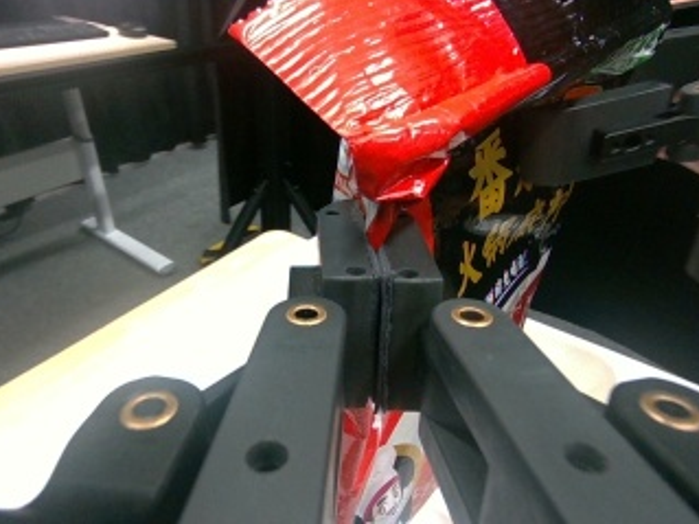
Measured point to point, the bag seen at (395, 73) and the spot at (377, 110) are 0.4 inches apart.
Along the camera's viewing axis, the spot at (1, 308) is 56.7 inches out.
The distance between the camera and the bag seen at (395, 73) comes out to 3.9 inches.
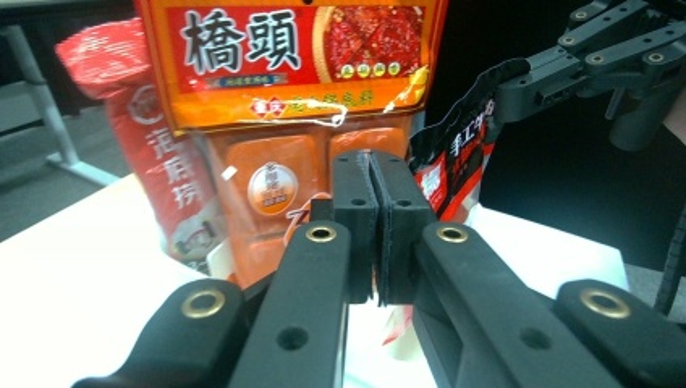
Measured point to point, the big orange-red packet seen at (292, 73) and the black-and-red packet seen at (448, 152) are 4.4 inches apart.
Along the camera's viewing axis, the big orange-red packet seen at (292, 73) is 8.7 inches out.
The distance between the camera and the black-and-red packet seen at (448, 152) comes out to 6.7 inches.
